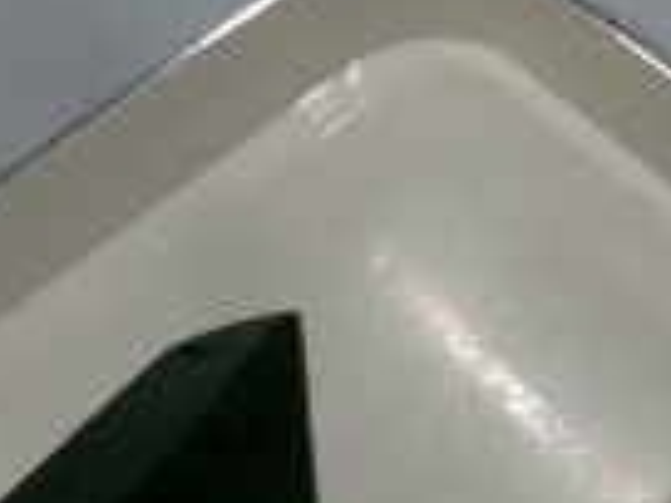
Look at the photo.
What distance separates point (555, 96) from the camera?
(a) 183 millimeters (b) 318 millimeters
a
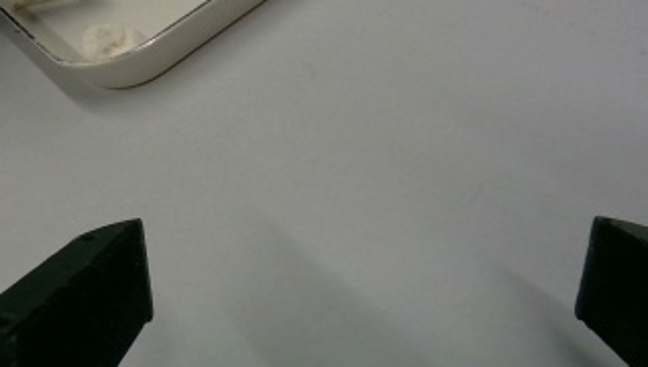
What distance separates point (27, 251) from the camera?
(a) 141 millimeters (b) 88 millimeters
a
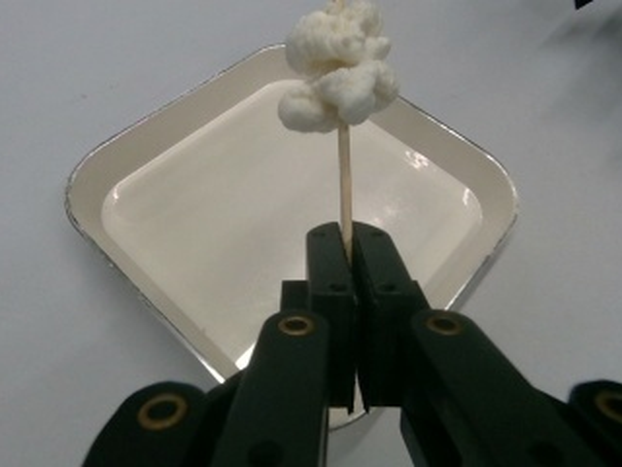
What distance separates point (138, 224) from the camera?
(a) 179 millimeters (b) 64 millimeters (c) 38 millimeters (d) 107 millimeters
a
